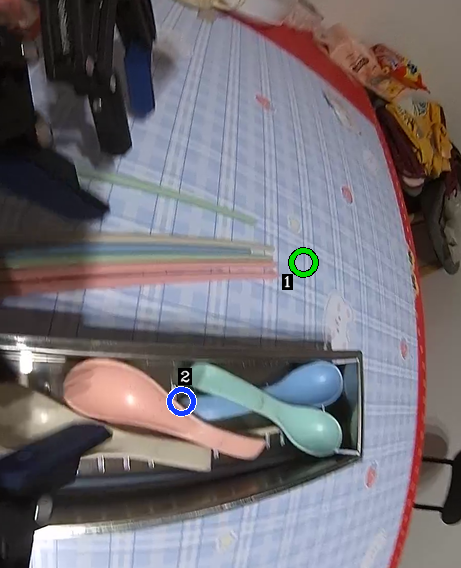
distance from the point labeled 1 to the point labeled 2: 18.0 centimeters
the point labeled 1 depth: 30.1 centimeters
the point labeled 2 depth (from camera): 18.5 centimeters
